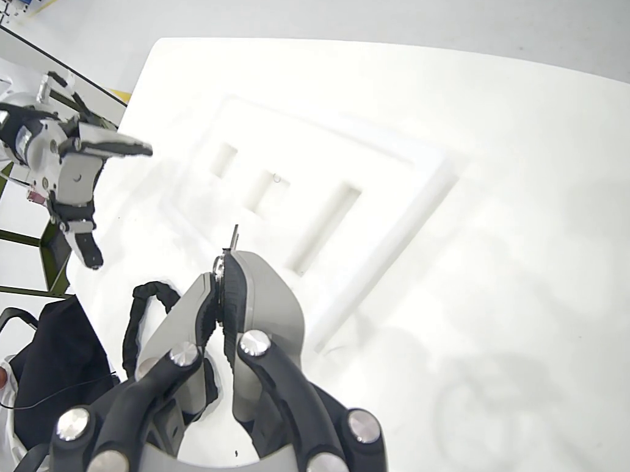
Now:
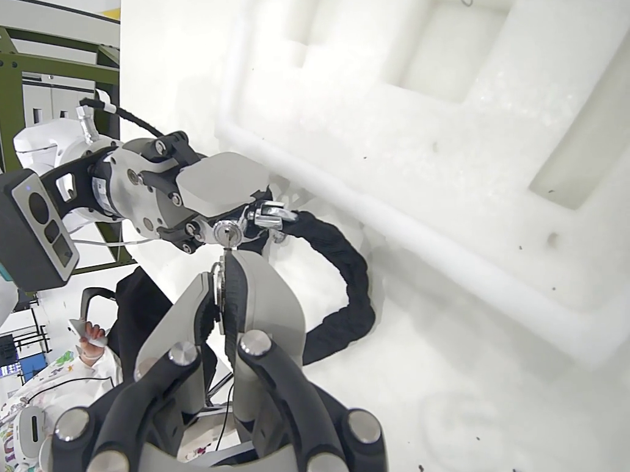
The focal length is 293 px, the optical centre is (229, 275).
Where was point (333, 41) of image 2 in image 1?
[228, 180]
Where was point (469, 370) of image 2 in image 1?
hidden
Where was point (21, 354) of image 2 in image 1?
out of view
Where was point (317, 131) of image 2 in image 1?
[212, 220]
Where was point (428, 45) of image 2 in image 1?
[266, 195]
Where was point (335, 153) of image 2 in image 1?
[217, 234]
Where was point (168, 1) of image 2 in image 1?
[158, 121]
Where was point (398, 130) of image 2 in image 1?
[245, 229]
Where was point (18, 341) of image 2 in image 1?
out of view
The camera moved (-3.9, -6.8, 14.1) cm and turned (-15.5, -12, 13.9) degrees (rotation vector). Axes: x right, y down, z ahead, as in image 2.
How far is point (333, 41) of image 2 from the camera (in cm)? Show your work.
Match in image 1: (228, 180)
Lens distortion: too large to triangulate
Depth by eye ≈ 18.2 cm
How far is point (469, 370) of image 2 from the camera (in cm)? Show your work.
Match in image 1: hidden, so can't triangulate
Depth by eye ≈ 19.5 cm
